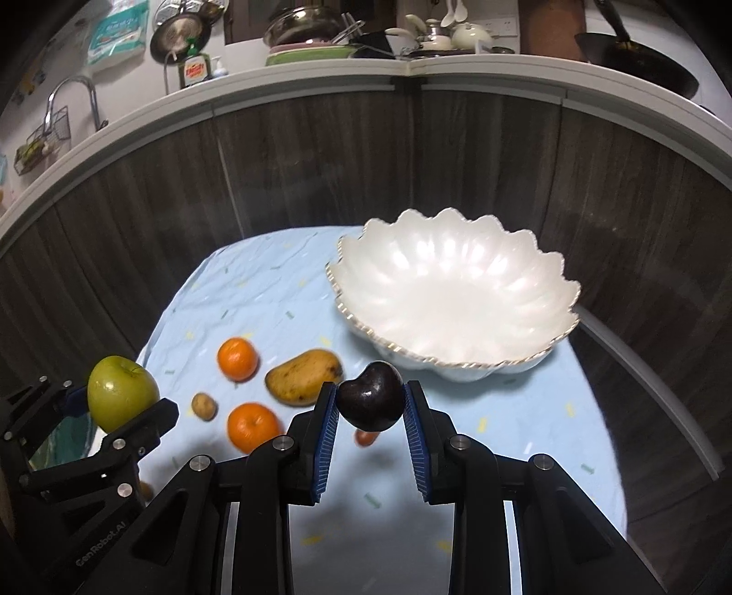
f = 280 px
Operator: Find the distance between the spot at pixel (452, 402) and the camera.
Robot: 0.243 m
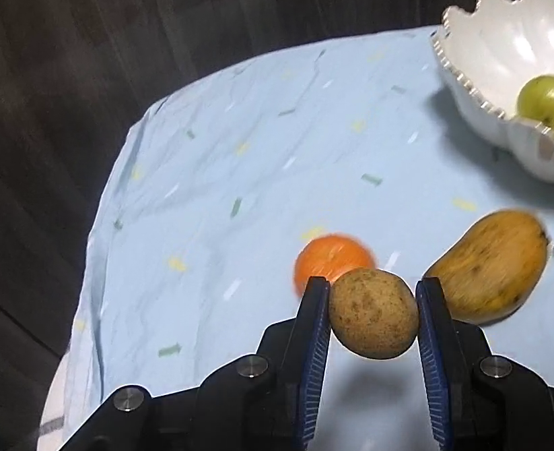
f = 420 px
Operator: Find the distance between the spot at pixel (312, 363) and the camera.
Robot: 0.083 m
